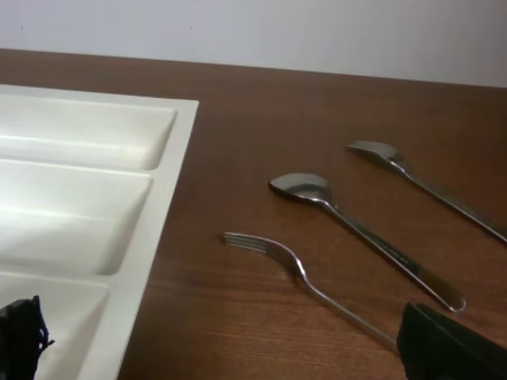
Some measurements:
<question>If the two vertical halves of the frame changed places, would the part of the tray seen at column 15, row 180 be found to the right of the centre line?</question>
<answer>Yes</answer>
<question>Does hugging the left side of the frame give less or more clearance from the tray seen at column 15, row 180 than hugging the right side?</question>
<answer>Less</answer>
